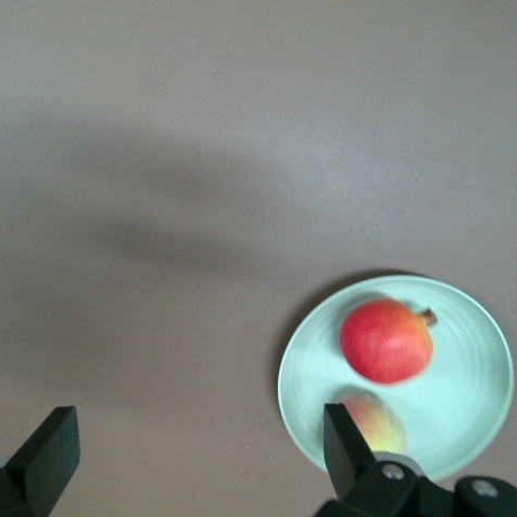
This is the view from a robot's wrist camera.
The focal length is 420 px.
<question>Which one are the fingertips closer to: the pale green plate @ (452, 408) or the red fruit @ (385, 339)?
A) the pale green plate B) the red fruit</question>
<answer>B)</answer>
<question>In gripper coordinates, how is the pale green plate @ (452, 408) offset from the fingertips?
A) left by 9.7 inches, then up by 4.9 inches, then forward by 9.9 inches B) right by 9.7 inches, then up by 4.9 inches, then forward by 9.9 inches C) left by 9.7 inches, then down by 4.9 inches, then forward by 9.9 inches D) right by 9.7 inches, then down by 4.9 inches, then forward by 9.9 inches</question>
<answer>D)</answer>
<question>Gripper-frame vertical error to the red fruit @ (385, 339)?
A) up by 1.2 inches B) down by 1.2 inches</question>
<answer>B)</answer>
